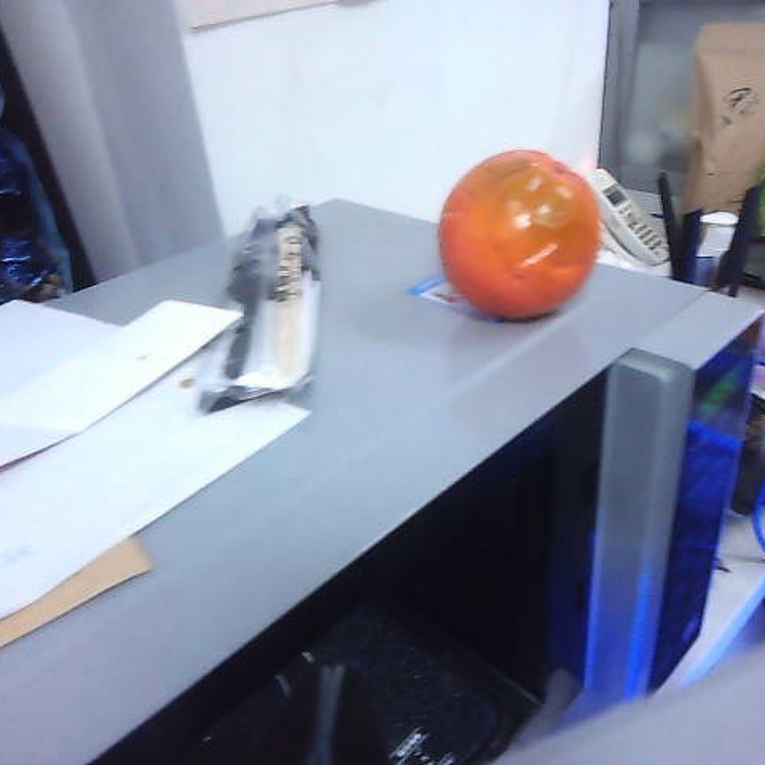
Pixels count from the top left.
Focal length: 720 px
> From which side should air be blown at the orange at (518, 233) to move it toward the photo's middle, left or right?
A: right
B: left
A
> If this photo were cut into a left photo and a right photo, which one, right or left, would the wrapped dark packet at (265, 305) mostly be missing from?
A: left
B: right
B
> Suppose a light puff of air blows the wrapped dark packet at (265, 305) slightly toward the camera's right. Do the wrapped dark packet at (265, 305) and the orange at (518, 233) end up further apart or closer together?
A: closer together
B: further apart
A
